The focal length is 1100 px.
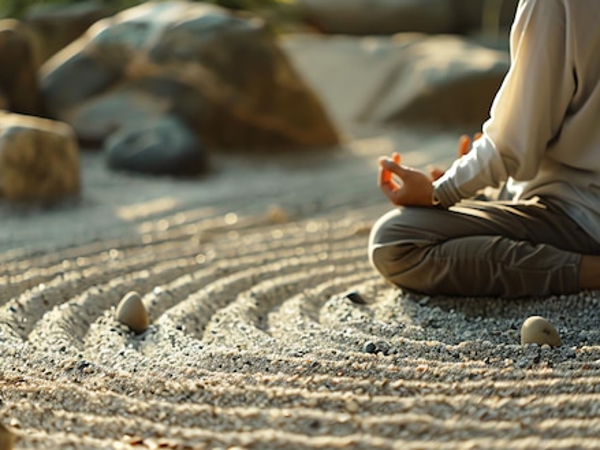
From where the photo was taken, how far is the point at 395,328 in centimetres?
248

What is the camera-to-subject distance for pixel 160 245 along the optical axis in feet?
12.4

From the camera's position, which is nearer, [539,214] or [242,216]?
[539,214]

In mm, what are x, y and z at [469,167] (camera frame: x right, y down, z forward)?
(403, -137, 2617)

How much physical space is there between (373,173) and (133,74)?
4.73ft

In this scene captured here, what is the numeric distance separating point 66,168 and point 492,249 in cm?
246

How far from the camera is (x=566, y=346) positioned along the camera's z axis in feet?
7.44

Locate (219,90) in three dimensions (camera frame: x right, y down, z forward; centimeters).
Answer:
(-43, -71, 583)

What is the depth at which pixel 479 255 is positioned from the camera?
2617 millimetres

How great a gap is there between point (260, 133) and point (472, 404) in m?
4.18

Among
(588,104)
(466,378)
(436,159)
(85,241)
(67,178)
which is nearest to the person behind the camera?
(466,378)

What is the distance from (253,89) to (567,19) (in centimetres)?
354

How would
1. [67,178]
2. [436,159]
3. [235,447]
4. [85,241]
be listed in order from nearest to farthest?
[235,447] → [85,241] → [67,178] → [436,159]

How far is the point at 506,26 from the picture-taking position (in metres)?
10.3

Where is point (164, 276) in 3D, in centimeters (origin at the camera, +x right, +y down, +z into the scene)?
(-40, 15, 322)

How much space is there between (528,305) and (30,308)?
1252 millimetres

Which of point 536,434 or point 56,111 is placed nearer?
point 536,434

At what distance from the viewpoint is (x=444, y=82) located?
6.80 metres

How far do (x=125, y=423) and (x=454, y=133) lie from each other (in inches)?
197

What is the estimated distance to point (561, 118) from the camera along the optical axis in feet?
8.39

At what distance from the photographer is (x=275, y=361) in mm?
2184

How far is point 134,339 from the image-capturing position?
2.58 m
